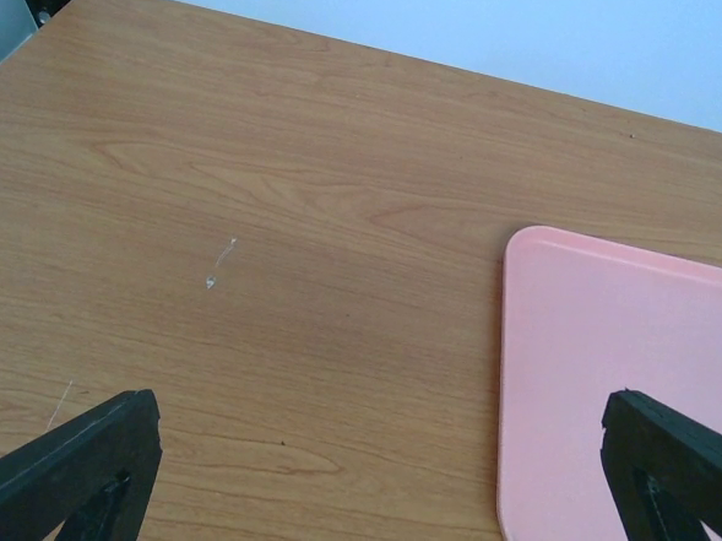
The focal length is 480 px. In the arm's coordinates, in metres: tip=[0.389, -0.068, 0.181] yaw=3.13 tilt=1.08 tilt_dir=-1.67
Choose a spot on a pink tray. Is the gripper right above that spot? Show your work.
Pink tray: at (607, 317)
Where the gripper would land: (322, 527)
Error right in the image ≈ 0.182 m
Error up in the image ≈ 0.127 m
Image right, in the arm's axes = (cos(yaw), sin(yaw)) = (cos(3.13), sin(3.13)) = (-1.000, 0.012)
Image up, in the arm's axes = (-sin(yaw), cos(yaw)) = (-0.012, -1.000)
Move = error right * image right + error up * image up = 0.182 * (-1.000, 0.012) + 0.127 * (-0.012, -1.000) = (-0.184, -0.125) m
Target = tip + move = (0.389, -0.068) + (-0.184, -0.125) = (0.205, -0.193) m
Length of the move = sqrt((-0.184)^2 + (-0.125)^2) = 0.222 m
Lined up (within 0.02 m)? 0.222 >= 0.02, so no
